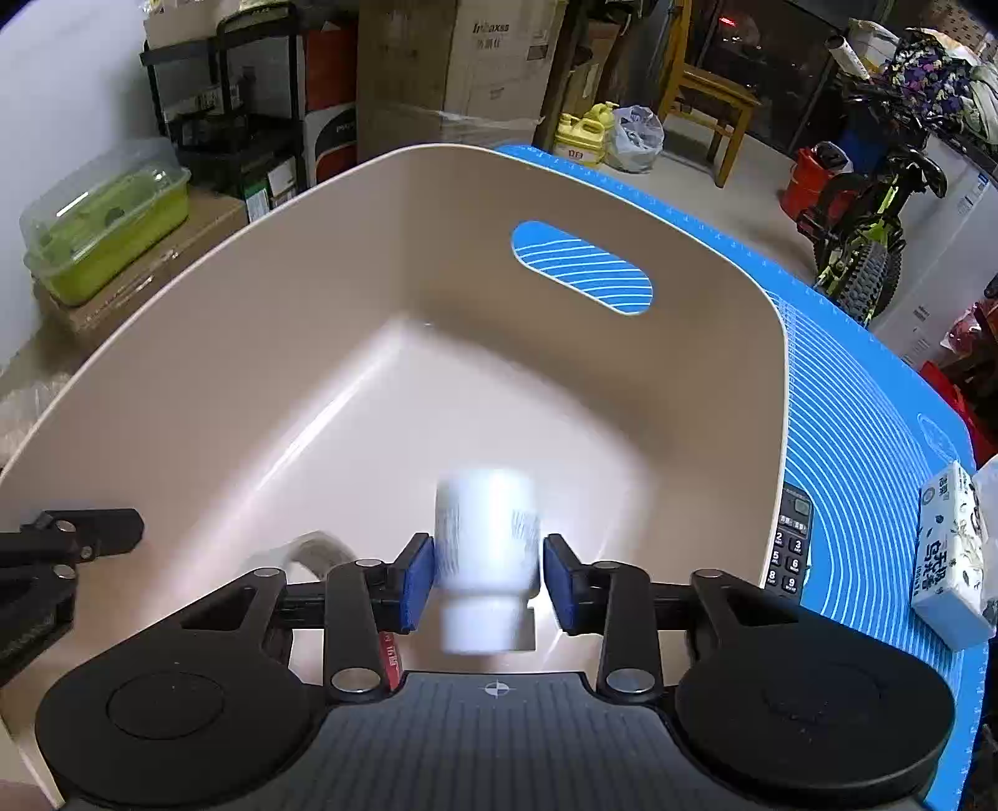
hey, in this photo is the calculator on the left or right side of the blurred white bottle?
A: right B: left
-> A
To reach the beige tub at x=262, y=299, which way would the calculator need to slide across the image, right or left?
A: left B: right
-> A
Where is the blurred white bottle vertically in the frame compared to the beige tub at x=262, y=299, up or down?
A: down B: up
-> A
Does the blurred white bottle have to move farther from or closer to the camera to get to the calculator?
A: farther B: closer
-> A
